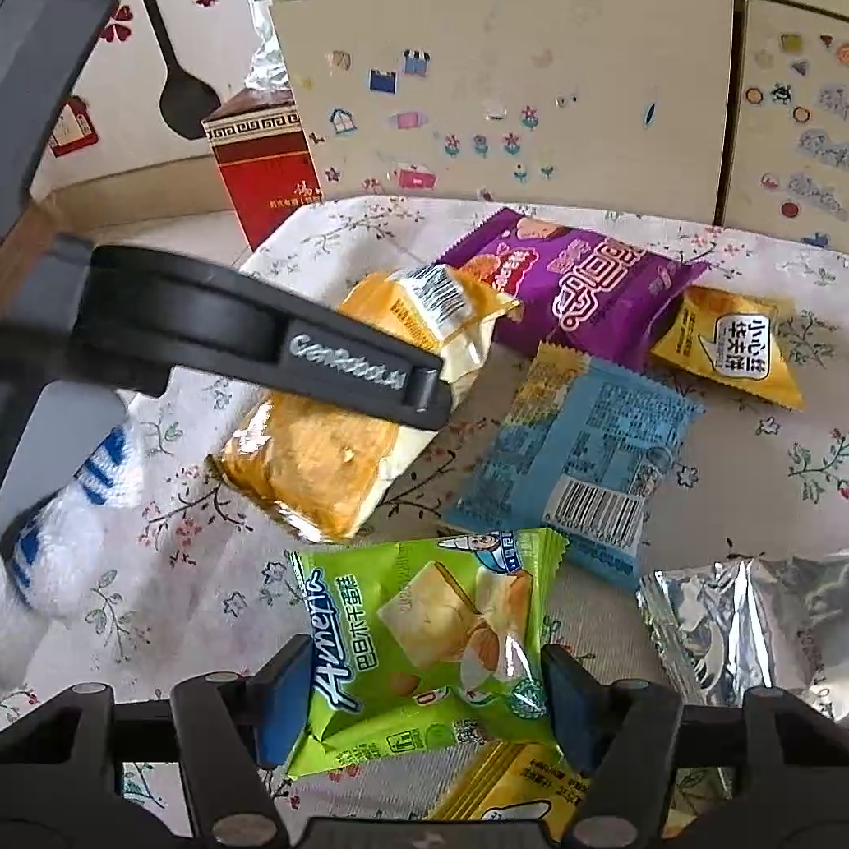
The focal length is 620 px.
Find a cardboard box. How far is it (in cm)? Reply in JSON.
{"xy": [255, 132], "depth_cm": 52.7}
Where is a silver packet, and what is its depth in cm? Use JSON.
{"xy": [830, 629], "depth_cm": 14.0}
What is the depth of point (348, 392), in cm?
12.4
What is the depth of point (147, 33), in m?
0.694
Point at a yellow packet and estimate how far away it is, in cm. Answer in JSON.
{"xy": [721, 336], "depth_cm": 23.4}
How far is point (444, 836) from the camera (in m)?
0.057
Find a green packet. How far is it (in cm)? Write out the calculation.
Position in the image: (424, 629)
Edges: (416, 541), (437, 747)
Size in the image = sqrt((437 - 416)^2 + (747 - 541)^2) = 207 px
Actual size ≈ 4.4 cm
Depth = focal length * actual size / size in the image = 620 * 4.4 / 207 = 13.2 cm
